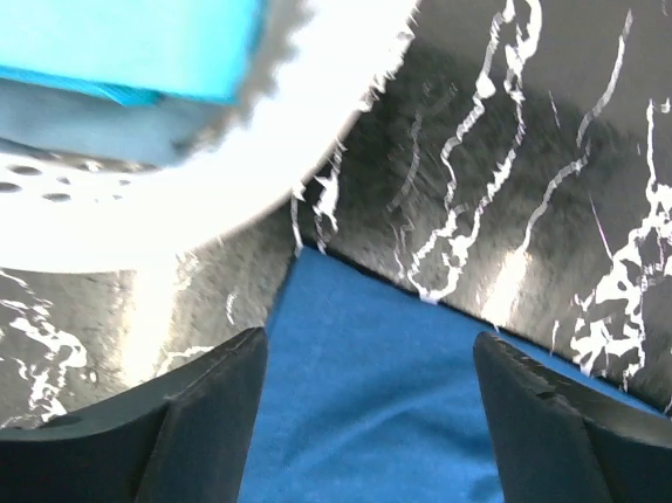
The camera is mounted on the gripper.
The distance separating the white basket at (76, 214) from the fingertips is 8.8 cm.
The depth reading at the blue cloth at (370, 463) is 24.5 cm.
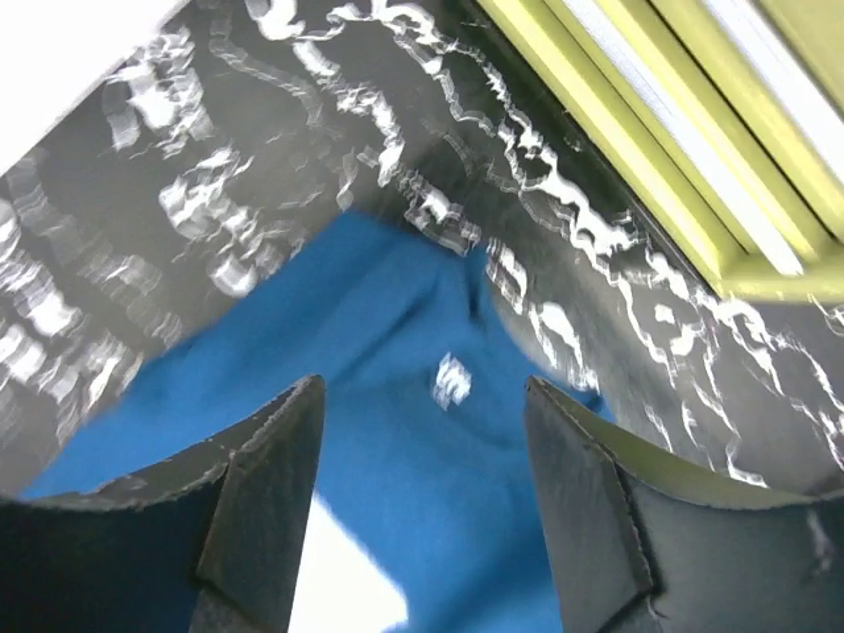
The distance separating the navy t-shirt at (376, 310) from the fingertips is 16.0 cm.
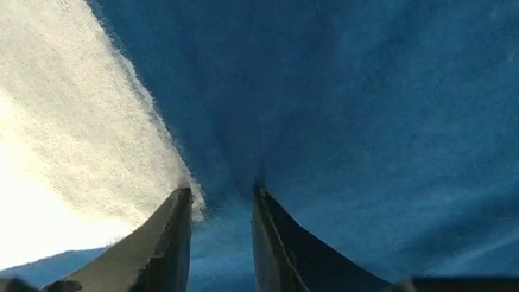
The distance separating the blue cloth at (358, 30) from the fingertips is 6.7 cm.
